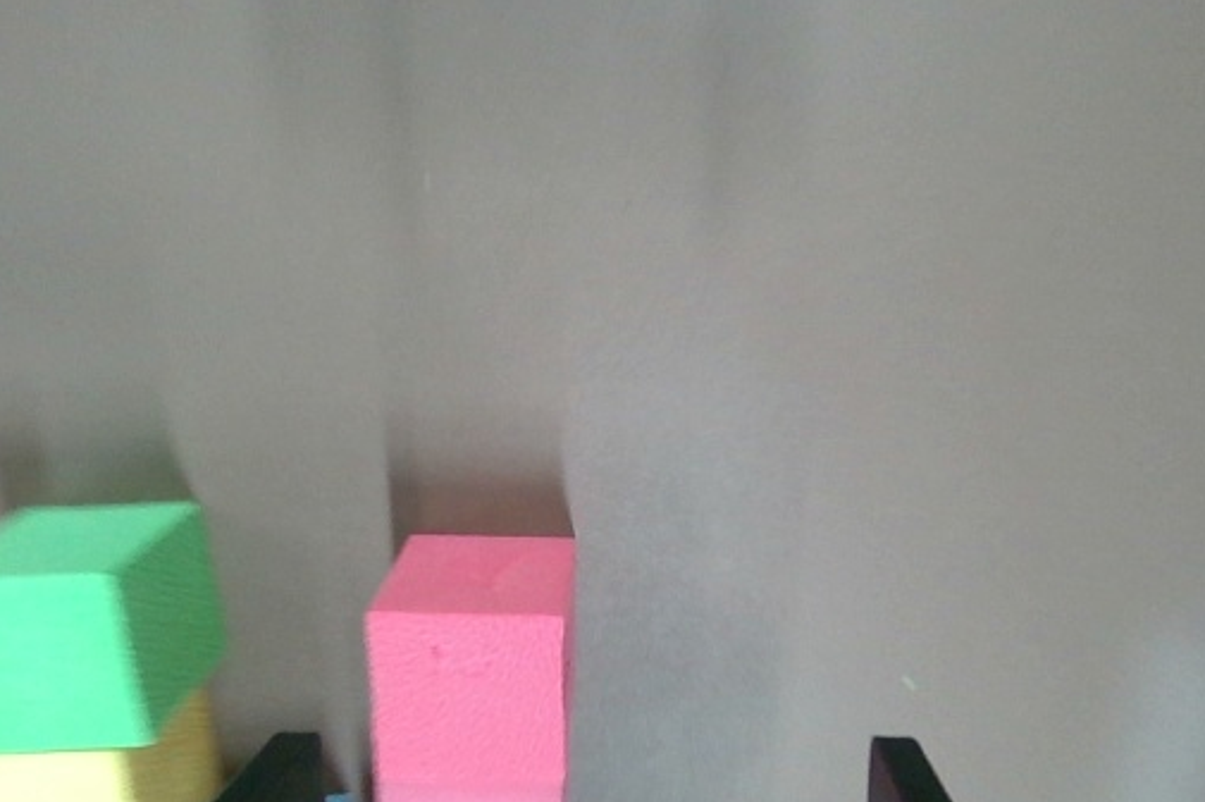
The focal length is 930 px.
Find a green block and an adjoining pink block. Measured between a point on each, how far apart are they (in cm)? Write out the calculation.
Green block: pixel (65, 626), depth ≈ 27.1 cm
Adjoining pink block: pixel (468, 619), depth ≈ 26.6 cm
Offset across the image ≈ 12.1 cm
Depth offset = 27.1 − 26.6 = 0.5 cm
Total distance = √(offset across the image² + depth offset²) = √(12.1² + 0.5²) = 12.1 cm
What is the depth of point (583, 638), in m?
0.345
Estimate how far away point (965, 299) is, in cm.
31.4
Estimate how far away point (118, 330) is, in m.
0.306
